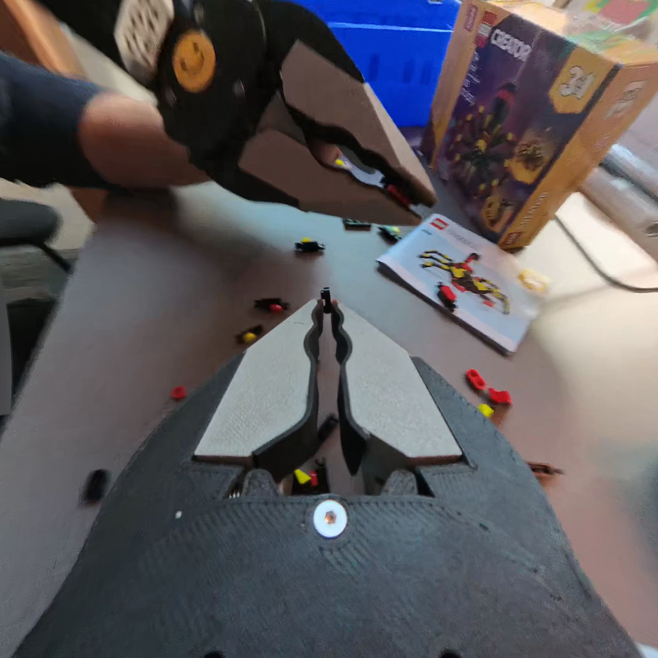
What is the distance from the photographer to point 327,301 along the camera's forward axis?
0.501 feet

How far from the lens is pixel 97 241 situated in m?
0.253

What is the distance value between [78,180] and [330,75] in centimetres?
29.1

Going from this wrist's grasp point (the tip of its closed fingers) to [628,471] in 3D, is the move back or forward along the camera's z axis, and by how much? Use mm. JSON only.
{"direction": "forward", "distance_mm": 24}

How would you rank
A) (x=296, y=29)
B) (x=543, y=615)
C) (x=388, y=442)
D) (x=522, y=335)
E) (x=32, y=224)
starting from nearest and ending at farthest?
(x=543, y=615), (x=388, y=442), (x=296, y=29), (x=522, y=335), (x=32, y=224)

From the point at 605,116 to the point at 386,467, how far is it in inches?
10.49

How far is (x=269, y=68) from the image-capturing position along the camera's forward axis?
0.141m

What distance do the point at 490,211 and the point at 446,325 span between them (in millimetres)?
134

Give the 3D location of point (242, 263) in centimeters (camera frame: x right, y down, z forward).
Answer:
(-7.9, -6.0, 25.0)

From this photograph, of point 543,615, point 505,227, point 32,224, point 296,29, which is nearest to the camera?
point 543,615

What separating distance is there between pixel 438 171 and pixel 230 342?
0.318 m

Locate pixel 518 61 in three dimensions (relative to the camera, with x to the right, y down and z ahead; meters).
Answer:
(0.149, -0.210, 0.217)

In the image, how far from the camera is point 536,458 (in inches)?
6.98

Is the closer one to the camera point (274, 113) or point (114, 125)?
point (274, 113)

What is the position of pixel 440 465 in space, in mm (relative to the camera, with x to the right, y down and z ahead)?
(25, 31, 63)

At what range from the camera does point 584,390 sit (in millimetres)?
204

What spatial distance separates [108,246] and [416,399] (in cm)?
29.8

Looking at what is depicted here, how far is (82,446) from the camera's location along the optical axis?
0.163 meters

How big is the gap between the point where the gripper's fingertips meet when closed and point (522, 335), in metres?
0.171

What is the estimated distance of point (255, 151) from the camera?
14.7cm

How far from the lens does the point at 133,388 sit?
0.184 metres

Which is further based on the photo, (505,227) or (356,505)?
(505,227)

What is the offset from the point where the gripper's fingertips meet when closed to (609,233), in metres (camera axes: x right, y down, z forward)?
(0.304, -0.090, 0.146)

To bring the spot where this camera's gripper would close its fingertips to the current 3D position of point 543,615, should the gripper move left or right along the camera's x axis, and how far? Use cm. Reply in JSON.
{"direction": "right", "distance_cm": 3.1}

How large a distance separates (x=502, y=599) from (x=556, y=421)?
0.658 ft

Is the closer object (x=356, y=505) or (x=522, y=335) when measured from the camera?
(x=356, y=505)

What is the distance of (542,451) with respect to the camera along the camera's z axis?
0.180 m
